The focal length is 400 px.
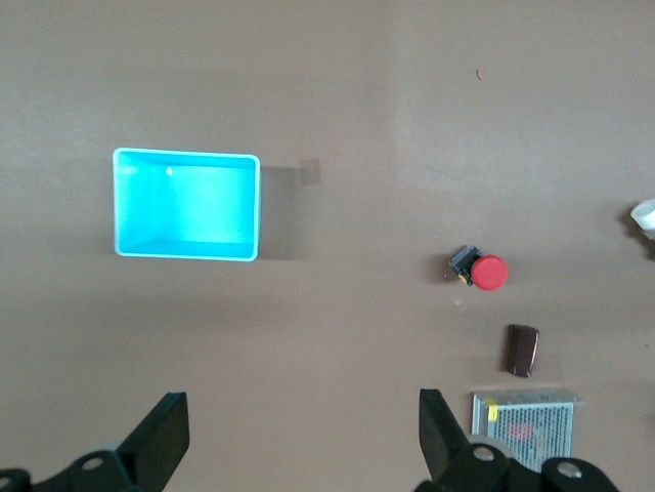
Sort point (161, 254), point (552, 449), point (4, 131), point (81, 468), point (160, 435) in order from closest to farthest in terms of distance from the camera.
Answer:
point (81, 468)
point (160, 435)
point (161, 254)
point (4, 131)
point (552, 449)

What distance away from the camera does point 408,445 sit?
523mm

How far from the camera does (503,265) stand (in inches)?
16.58

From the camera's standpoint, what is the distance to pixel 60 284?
18.54 inches

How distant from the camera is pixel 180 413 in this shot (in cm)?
14.4

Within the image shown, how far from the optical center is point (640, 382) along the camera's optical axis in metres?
0.529

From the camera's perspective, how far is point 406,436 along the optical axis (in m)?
0.521

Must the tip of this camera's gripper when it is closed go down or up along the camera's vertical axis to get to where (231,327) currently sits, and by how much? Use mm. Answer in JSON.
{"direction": "down", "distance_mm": 33}

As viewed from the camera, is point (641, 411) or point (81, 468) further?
point (641, 411)

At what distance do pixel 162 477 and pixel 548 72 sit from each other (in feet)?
1.779

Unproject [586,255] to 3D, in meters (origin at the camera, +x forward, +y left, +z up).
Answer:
(0.501, -0.326, -0.007)

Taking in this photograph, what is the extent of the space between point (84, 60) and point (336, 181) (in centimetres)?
31.2

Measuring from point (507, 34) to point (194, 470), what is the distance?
662 mm

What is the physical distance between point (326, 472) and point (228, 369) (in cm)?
19.1

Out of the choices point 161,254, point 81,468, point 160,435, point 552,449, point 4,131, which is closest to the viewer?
point 81,468

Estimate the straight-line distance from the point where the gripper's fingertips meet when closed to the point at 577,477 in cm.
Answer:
9.9

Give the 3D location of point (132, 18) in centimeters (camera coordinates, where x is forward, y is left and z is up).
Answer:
(43.5, 22.0, 25.6)

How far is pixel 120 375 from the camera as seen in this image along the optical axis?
19.27 inches

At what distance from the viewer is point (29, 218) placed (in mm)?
459

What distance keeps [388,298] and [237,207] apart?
0.214 meters

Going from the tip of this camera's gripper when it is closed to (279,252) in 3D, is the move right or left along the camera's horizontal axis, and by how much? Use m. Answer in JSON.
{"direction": "left", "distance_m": 0.051}

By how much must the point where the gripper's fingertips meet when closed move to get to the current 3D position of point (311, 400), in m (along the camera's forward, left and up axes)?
(0.343, 0.014, -0.129)

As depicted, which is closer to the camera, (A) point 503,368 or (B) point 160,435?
(B) point 160,435

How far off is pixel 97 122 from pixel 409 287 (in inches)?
16.31

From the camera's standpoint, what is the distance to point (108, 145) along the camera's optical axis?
0.453m

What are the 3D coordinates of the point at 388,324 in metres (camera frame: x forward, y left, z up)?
(0.499, -0.073, -0.093)

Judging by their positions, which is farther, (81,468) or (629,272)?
(629,272)
